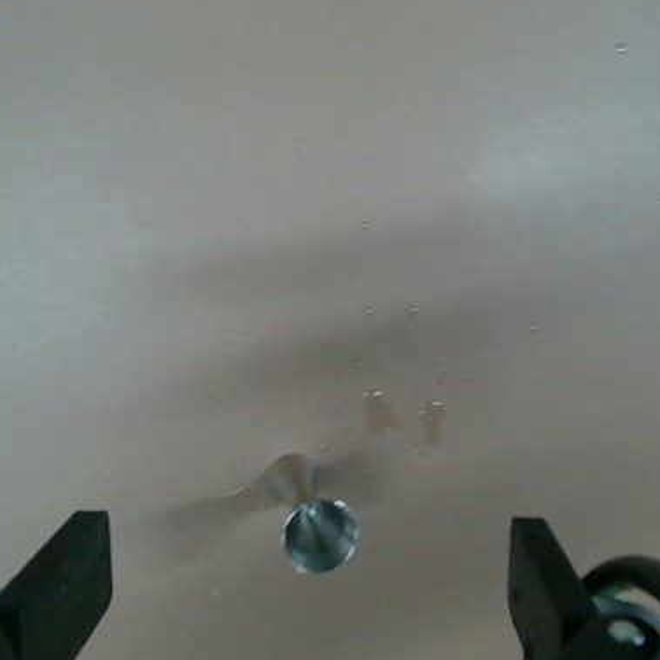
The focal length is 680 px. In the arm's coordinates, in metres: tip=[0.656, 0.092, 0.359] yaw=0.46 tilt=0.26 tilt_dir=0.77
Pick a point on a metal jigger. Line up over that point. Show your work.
Metal jigger: at (322, 531)
Going straight down, the gripper lands at: (224, 374)
Error right in the image ≈ 0.053 m
Error up in the image ≈ -0.090 m
Image right, in the arm's axes = (cos(yaw), sin(yaw)) = (cos(0.46), sin(0.46)) = (0.896, 0.444)
Image up, in the arm's axes = (-sin(yaw), cos(yaw)) = (-0.444, 0.896)
Move = error right · image right + error up · image up = 0.053 · (0.896, 0.444) + (-0.090) · (-0.444, 0.896) = (0.087, -0.057) m
New position = tip + move = (0.656, 0.092) + (0.087, -0.057) = (0.743, 0.035) m
Distance to move = √(0.087² + (-0.057)²) = 0.104 m
Already lined up (within 0.02 m)? 0.104 ≥ 0.02, so no
